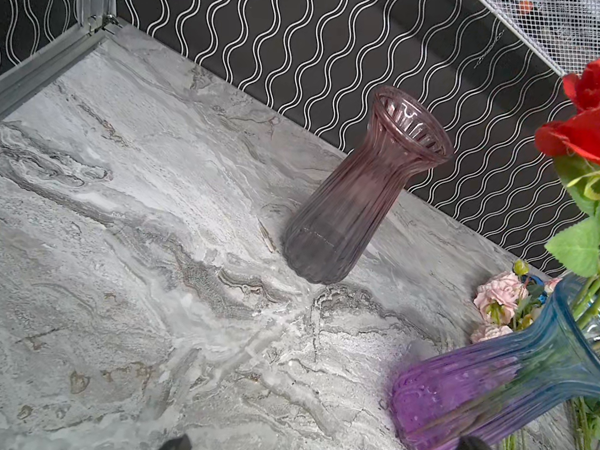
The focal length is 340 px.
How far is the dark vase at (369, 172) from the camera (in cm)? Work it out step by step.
Real size ≈ 22.7 cm
Edges: (289, 265), (426, 109)
Apparent size = √((426 − 289)² + (265 − 109)²) = 208 px
Distance from the camera = focal length × real size / apparent size = 340 × 22.7 / 208 = 37.1 cm
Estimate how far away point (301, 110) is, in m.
0.661
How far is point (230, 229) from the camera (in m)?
0.425
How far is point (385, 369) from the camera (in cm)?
43.0
